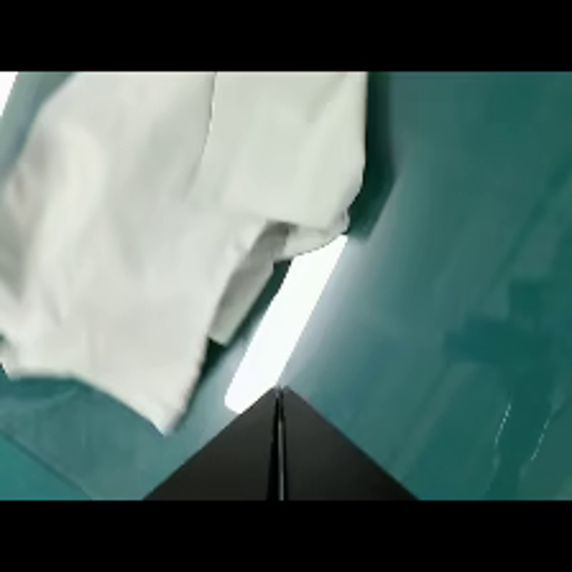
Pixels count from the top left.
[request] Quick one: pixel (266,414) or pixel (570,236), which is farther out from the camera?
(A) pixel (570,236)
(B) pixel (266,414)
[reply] A
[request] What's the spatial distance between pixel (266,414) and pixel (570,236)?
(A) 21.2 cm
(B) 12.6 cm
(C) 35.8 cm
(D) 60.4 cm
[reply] C
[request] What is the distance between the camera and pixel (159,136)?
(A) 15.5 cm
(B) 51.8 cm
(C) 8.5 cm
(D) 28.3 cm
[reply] B
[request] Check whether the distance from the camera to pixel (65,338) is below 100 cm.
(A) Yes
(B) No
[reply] A
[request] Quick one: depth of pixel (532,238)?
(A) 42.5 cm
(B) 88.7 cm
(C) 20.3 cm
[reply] A
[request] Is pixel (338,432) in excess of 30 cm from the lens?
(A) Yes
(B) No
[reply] B
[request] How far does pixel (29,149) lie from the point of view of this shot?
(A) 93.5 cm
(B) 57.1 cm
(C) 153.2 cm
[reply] B
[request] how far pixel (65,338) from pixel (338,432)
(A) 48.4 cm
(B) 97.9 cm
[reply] A
